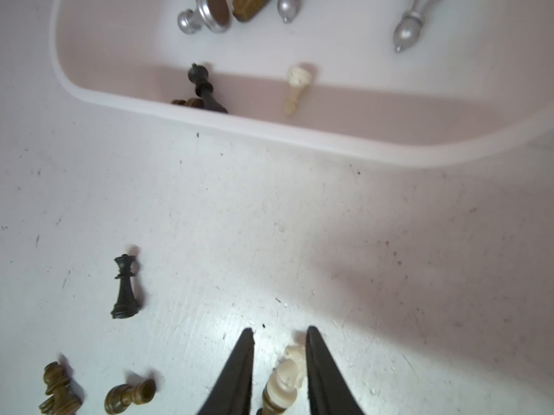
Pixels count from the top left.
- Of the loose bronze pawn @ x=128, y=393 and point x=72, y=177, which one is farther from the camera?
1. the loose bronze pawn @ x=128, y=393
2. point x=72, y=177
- 2
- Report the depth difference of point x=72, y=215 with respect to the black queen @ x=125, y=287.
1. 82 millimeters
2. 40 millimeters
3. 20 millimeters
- 2
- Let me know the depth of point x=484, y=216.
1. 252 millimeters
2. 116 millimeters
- 2
